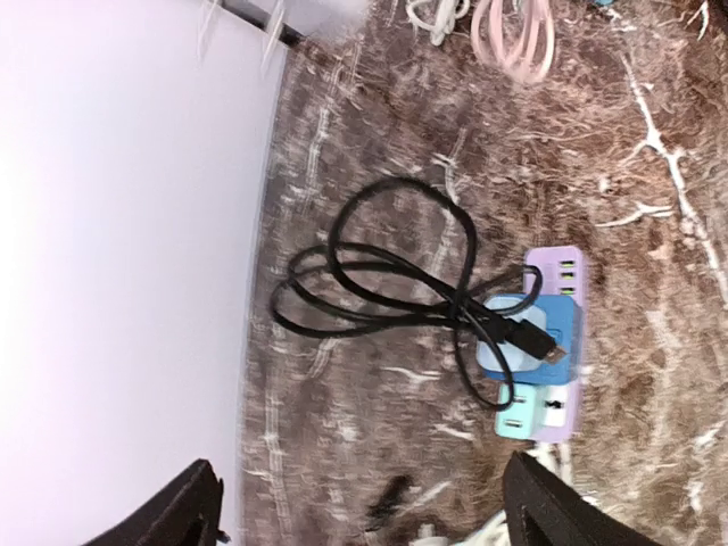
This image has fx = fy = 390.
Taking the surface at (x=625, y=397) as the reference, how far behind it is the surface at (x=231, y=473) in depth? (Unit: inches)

13.8 in.

